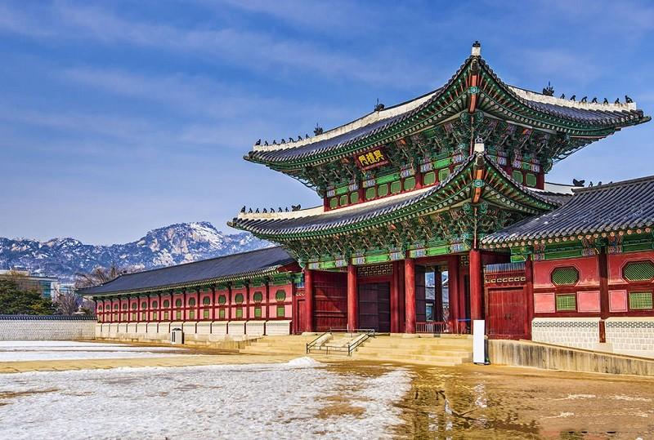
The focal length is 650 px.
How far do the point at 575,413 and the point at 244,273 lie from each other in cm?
3105

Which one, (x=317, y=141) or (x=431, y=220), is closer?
(x=431, y=220)

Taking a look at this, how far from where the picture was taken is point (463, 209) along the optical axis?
26578 millimetres

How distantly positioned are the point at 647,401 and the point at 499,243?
11708 millimetres

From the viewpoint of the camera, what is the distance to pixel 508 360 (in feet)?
75.5

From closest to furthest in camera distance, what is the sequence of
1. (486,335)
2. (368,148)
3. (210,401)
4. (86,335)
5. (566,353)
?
(210,401)
(566,353)
(486,335)
(368,148)
(86,335)

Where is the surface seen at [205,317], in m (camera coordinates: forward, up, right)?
(47.84, -7.18, -8.96)

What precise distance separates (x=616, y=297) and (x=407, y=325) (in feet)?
33.3

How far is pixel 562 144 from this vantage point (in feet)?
101

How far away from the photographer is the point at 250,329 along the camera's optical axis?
139 feet

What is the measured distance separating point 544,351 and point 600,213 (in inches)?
206

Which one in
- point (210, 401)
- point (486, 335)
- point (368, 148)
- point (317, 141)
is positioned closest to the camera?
point (210, 401)

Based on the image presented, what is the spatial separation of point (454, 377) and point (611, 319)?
7212 millimetres

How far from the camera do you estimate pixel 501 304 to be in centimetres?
2588

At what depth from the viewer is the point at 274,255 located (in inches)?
1809

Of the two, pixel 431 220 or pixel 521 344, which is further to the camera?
pixel 431 220

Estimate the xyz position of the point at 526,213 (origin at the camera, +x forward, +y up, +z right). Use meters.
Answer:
(27.08, 0.27, 8.32)

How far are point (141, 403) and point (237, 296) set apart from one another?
32.3m

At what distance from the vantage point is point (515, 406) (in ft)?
41.1

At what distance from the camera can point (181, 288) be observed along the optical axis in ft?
167

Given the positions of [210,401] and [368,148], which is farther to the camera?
[368,148]

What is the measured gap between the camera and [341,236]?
33.8m

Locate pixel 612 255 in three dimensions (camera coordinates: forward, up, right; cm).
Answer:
(2248, -125, 991)
